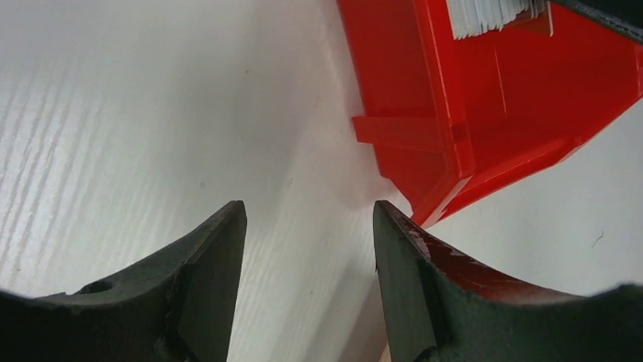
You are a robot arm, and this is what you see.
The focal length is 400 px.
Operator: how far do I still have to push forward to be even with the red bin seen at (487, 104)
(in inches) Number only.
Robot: 4.0
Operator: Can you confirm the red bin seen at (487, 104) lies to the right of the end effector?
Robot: Yes
